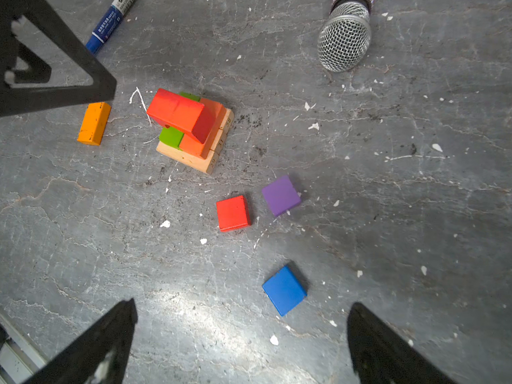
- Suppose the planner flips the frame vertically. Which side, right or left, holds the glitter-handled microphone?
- right
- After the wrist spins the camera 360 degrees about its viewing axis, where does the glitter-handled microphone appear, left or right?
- right
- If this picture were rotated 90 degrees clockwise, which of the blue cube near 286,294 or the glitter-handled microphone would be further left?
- the blue cube
